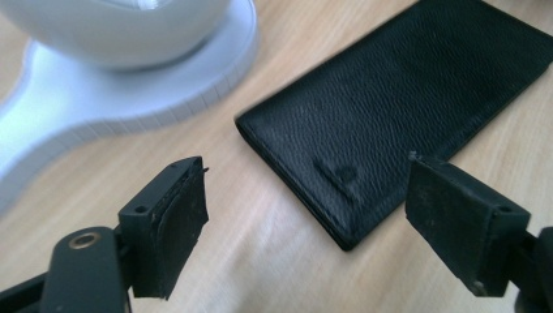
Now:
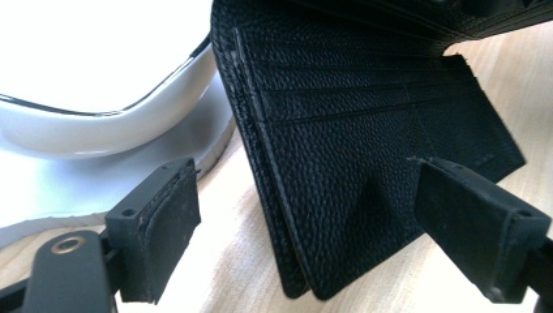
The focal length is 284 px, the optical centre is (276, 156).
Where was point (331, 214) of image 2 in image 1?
moved
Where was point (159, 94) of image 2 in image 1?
out of view
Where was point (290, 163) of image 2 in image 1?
moved
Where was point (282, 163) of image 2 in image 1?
moved
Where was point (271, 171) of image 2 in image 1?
moved
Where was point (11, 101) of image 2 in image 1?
out of view
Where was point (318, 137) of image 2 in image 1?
moved
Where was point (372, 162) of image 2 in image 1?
moved
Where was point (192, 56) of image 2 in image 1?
out of view
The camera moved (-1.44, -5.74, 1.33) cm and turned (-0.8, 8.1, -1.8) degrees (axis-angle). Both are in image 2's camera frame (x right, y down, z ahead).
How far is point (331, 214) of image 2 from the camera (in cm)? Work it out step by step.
In image 1: it moved, so can't triangulate
Estimated depth ≈ 10.6 cm
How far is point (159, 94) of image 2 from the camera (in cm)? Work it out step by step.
In image 1: out of view, so can't triangulate
Estimated depth ≈ 11.2 cm
